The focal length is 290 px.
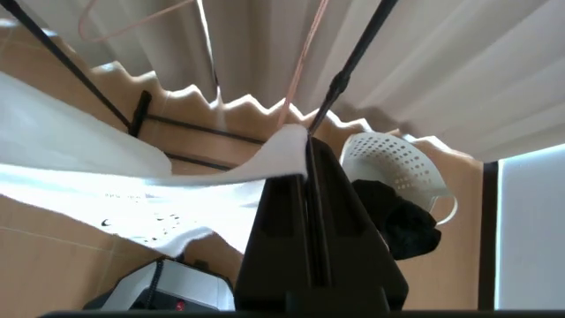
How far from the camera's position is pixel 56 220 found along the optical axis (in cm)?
120.0

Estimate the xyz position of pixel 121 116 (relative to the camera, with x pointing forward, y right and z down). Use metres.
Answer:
(1.180, -0.661, -0.188)

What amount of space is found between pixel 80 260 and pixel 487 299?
180.3 cm

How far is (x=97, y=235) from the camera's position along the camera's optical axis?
1.206 metres

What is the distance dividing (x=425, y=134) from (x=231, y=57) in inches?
37.31

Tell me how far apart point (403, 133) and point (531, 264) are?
2.391 feet

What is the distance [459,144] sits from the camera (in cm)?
135.3

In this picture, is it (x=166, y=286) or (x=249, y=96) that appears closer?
(x=166, y=286)

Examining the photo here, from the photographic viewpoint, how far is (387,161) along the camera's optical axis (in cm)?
130.6

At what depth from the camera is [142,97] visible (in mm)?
1360

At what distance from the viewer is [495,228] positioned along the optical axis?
4.422ft

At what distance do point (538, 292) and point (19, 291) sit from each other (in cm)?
202.7

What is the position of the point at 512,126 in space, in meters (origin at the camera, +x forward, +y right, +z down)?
(1.080, 0.884, -0.133)

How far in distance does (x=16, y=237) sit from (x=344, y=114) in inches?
59.20

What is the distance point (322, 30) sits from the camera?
33.09 inches

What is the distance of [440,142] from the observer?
140.8 cm

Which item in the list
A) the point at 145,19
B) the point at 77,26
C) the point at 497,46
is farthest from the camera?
the point at 77,26

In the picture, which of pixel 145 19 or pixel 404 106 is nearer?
pixel 145 19

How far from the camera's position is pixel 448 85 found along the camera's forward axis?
3.059 feet

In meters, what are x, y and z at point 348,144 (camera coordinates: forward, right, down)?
(1.025, 0.242, -0.060)

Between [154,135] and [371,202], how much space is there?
101.8cm

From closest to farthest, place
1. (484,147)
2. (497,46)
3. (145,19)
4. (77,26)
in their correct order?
1. (497,46)
2. (145,19)
3. (77,26)
4. (484,147)

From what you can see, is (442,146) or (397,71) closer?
(397,71)
